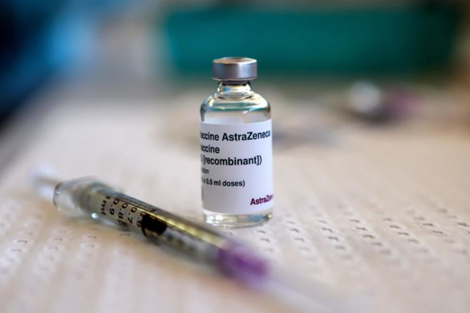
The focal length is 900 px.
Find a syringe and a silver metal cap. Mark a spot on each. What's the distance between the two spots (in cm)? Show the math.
Syringe: at (181, 238), depth ≈ 24.6 cm
Silver metal cap: at (234, 69), depth ≈ 25.4 cm
Gap in the image plane ≈ 4.9 cm
Depth gap = 25.4 − 24.6 = 0.8 cm
Straight-line distance = √(gap in the image plane² + depth gap²) = √(4.9² + 0.8²) = 5.0 cm
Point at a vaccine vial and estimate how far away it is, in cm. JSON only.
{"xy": [235, 147], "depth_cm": 26.0}
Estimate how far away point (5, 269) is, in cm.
24.1
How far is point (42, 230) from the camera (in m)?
0.270
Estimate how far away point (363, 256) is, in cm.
24.3
